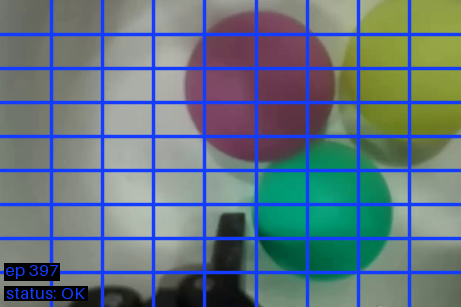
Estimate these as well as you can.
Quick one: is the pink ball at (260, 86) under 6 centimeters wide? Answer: yes
